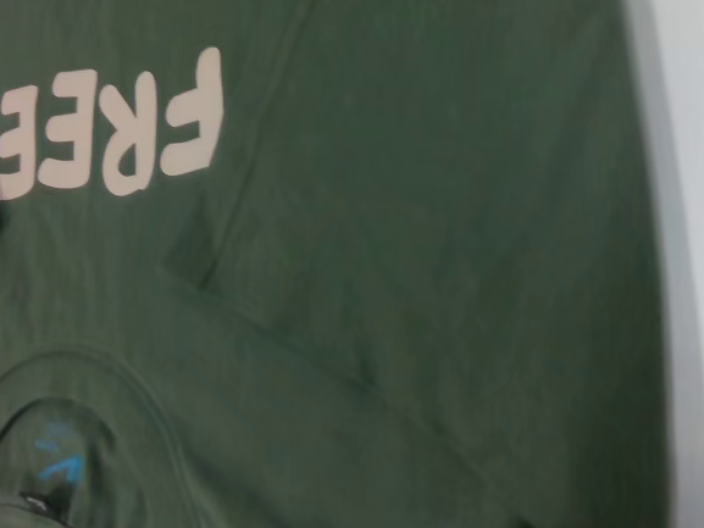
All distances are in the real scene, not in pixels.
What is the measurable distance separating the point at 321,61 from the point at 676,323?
14.3 cm

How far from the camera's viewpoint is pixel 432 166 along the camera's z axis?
0.226 meters

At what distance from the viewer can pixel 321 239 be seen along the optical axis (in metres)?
0.248

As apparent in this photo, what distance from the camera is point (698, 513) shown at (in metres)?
0.179

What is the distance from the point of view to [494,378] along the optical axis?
0.209 m

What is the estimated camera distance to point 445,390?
0.712ft

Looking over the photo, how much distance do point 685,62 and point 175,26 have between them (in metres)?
0.195

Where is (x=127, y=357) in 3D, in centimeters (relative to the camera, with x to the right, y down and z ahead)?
(-8.9, 3.7, 29.5)

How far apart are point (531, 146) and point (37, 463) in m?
0.244

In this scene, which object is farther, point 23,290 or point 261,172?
point 23,290

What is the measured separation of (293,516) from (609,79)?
165 mm

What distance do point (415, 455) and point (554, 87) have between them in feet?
0.373

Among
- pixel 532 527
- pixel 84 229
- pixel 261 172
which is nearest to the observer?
pixel 532 527

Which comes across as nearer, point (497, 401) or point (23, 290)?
point (497, 401)

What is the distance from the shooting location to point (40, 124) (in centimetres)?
34.3

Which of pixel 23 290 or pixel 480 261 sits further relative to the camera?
pixel 23 290

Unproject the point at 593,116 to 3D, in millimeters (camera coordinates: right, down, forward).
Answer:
(65, -40, 201)

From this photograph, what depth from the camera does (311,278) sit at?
9.80 inches

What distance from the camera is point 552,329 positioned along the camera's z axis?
0.201m

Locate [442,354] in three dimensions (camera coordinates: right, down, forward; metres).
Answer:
(0.027, 0.027, 0.219)

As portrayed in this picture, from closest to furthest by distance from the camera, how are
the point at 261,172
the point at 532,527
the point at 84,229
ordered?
1. the point at 532,527
2. the point at 261,172
3. the point at 84,229

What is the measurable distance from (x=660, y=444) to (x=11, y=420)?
27.0 cm

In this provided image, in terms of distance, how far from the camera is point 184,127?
0.952 feet
